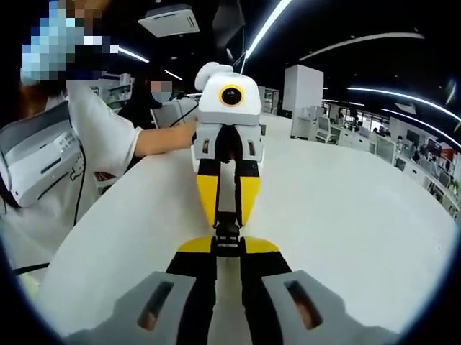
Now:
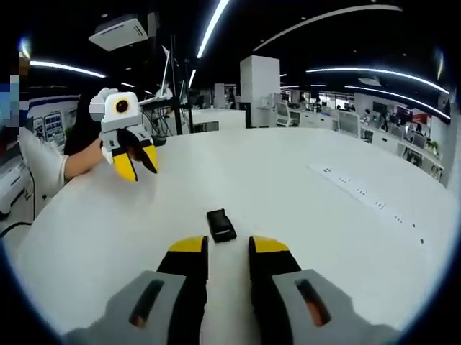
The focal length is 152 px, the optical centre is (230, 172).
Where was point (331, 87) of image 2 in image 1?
[369, 107]
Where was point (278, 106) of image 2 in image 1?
[320, 120]
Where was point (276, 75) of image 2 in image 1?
[319, 87]
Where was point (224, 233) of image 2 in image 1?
moved
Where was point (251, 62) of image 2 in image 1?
[297, 71]
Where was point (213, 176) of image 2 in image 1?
[321, 182]
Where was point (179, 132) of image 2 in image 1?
hidden
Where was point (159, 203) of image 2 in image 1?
[297, 200]
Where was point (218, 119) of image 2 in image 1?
[266, 123]
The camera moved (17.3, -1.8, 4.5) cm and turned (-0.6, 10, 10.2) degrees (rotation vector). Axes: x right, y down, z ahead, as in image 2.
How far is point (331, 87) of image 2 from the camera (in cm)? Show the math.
In image 1: (369, 107)
Lens distortion: too large to triangulate
Depth by eye ≈ 377.9 cm
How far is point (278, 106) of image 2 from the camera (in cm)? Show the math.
In image 1: (320, 120)
Lens distortion: too large to triangulate
Depth by eye ≈ 314.9 cm
